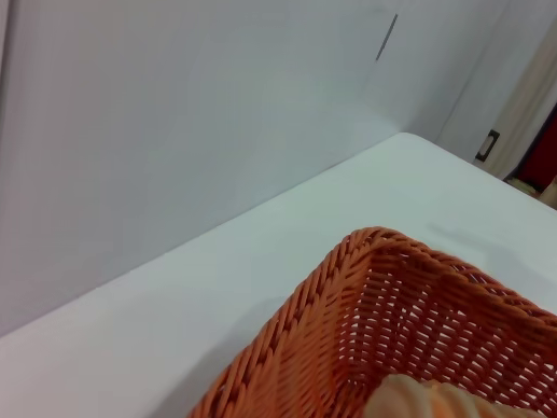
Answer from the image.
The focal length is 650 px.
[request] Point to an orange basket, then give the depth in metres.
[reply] (306, 319), 0.31 m
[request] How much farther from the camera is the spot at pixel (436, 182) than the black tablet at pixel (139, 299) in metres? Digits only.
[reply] not in frame
